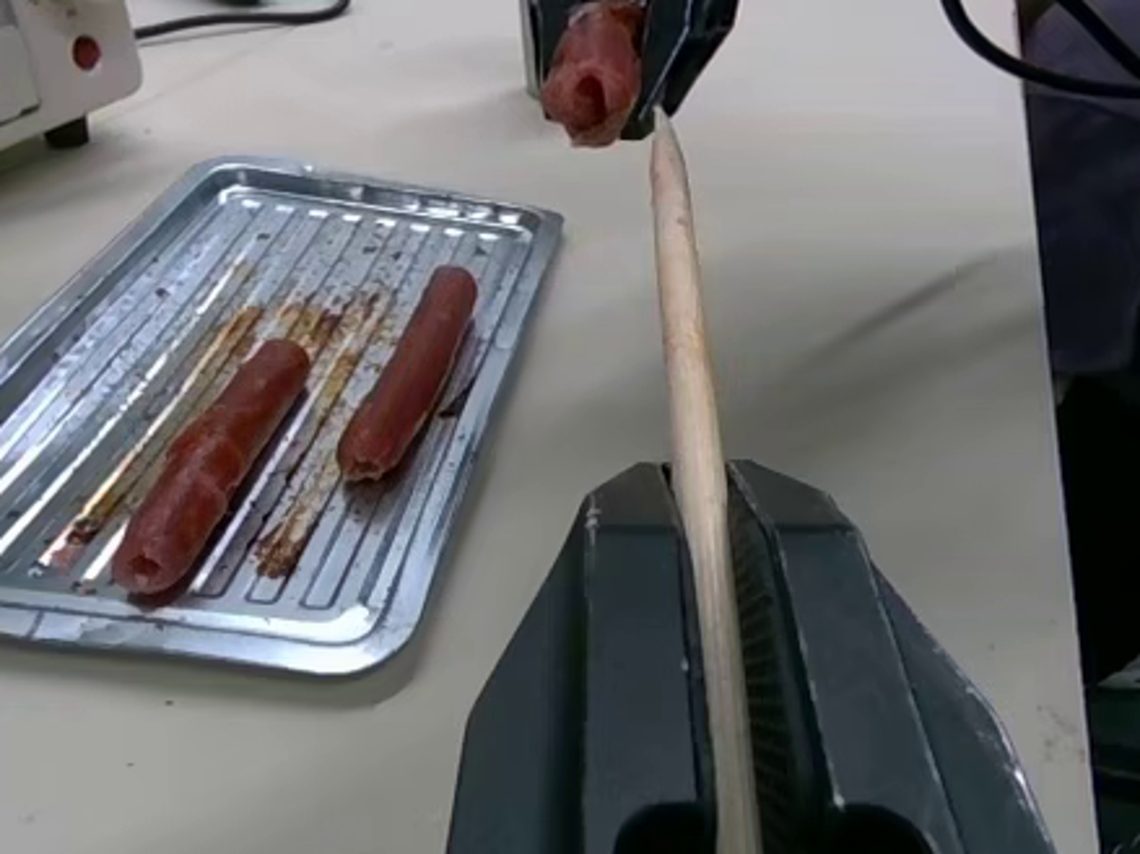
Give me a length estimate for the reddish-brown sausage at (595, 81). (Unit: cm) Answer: 2.4 centimeters
